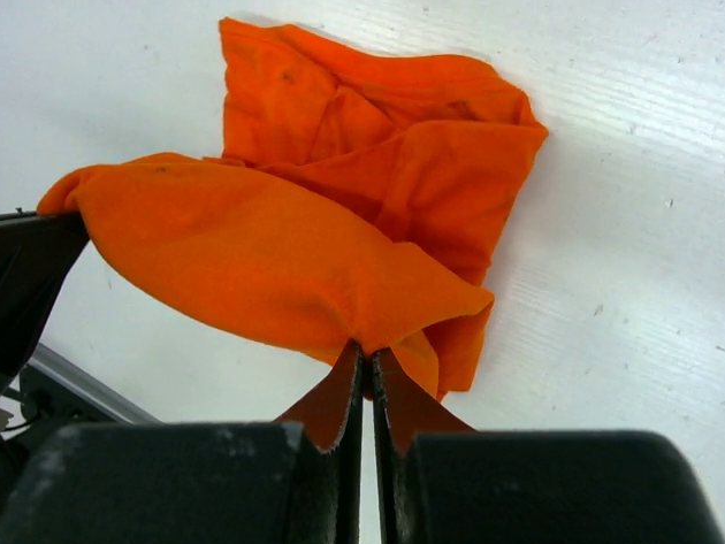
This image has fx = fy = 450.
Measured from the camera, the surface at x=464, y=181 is 238 mm away.
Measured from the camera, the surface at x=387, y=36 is 258 mm away.
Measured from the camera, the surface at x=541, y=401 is 271 mm away.
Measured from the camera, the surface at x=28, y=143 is 415 mm away.
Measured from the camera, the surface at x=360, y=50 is 266 mm away.
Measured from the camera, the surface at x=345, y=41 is 269 mm away.
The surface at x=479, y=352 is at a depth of 267 mm.
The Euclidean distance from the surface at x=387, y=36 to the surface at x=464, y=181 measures 97 mm.
